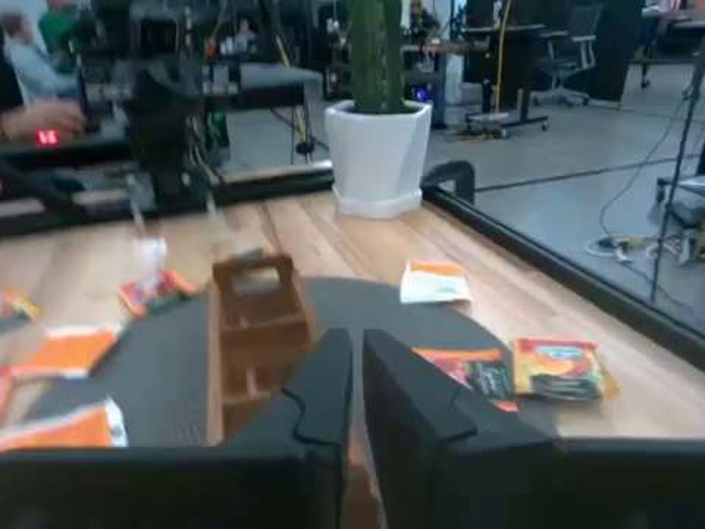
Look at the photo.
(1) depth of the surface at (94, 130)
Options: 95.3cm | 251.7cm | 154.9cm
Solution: 95.3cm
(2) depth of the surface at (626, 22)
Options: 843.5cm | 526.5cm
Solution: 526.5cm
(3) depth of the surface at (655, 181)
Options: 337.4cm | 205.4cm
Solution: 337.4cm
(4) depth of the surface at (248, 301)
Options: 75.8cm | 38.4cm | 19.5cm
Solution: 38.4cm
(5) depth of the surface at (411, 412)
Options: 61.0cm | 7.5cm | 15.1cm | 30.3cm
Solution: 7.5cm
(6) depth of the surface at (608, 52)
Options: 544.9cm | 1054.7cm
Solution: 544.9cm
